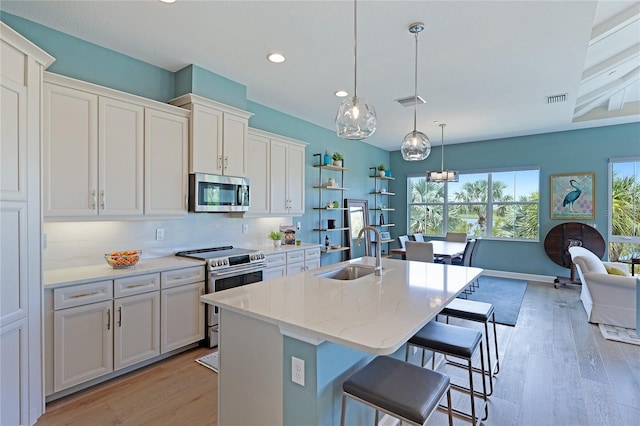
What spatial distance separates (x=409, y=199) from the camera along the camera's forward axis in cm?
789

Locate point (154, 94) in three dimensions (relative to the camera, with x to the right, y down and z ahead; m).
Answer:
(-1.72, -1.23, 3.34)

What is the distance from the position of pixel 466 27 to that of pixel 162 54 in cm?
274

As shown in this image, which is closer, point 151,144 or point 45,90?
point 45,90

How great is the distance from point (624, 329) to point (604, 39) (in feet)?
10.6

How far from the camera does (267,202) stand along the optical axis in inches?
170

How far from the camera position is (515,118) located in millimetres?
5254

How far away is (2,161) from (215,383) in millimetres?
2108

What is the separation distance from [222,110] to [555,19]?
3.11 meters

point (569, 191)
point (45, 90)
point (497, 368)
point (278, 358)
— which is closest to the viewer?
point (278, 358)

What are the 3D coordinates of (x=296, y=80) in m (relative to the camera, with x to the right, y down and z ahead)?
(-0.27, -1.53, 3.71)

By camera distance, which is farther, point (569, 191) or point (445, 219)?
point (445, 219)

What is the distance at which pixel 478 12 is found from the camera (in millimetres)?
2422

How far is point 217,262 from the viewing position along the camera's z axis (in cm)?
321

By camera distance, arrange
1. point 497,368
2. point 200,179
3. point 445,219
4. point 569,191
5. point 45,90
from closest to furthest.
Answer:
point 45,90, point 497,368, point 200,179, point 569,191, point 445,219

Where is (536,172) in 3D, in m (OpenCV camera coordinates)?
(4.29, -0.80, 6.37)

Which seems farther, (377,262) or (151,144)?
(151,144)

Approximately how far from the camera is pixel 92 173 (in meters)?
2.66

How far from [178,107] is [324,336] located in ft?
9.56

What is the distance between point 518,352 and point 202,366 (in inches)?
119

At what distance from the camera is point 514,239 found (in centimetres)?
654

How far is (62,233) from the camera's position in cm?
273

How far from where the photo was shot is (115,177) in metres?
2.81
